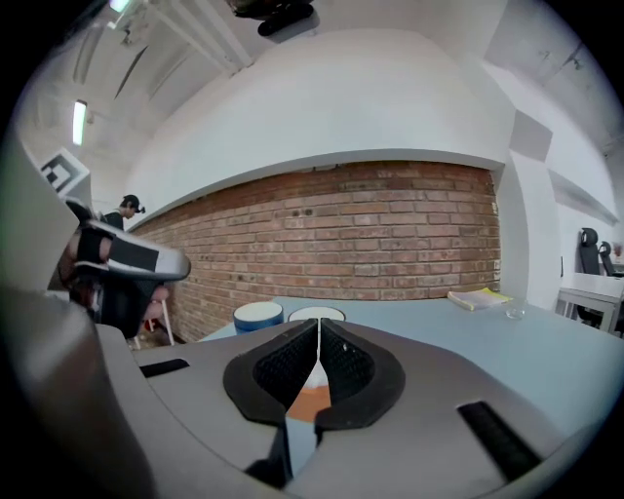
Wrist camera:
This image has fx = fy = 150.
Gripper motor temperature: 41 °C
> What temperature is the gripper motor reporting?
41 °C
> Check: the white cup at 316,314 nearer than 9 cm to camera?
No.
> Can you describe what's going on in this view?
A gripper with black fingers is positioned over a light blue table in a room with white walls and a section of exposed brick. A couple of round containers sit near the far edge of the table, with some papers or a booklet off to the right. On the left, a hand holds a dark device, and a person wearing a dark cap is visible in the background.
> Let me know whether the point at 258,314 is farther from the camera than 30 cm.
No.
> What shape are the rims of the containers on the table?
Round
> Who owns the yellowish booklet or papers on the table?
I can't tell from the photo.
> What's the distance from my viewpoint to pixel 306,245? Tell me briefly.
Approximately 72.7 cm.
